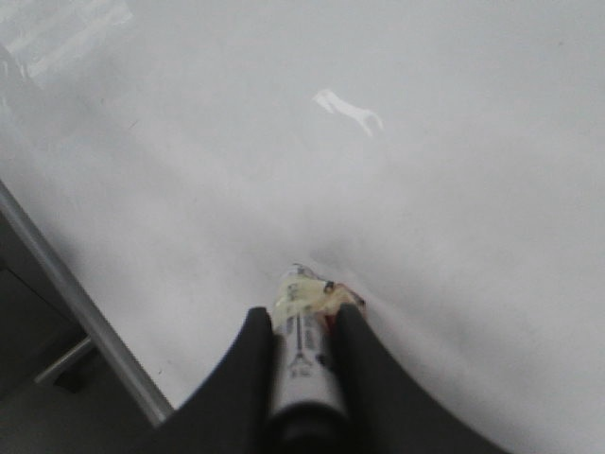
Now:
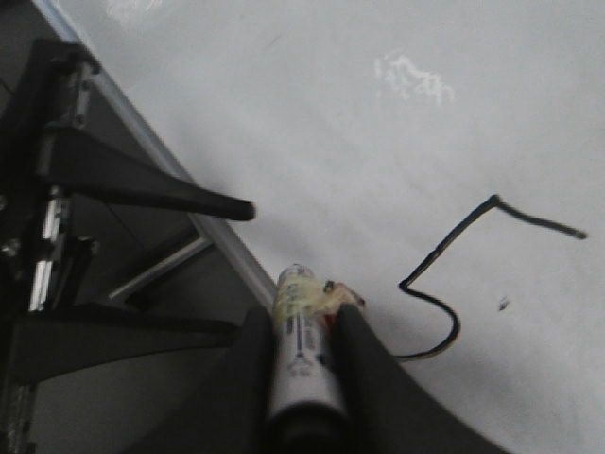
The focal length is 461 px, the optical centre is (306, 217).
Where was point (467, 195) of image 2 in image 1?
hidden
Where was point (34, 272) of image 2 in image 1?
out of view
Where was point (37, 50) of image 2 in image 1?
moved
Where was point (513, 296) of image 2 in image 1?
hidden
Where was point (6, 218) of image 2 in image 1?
moved
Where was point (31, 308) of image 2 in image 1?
out of view
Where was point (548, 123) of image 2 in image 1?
[362, 207]
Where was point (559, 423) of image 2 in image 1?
out of view
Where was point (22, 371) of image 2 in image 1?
moved
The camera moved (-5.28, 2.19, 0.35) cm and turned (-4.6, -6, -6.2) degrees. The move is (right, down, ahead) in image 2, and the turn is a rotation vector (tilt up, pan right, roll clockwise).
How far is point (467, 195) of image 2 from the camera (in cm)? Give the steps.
In image 1: hidden, so can't triangulate
Depth ≈ 21.4 cm
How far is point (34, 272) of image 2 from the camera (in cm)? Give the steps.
In image 1: out of view, so can't triangulate
Depth ≈ 16.2 cm
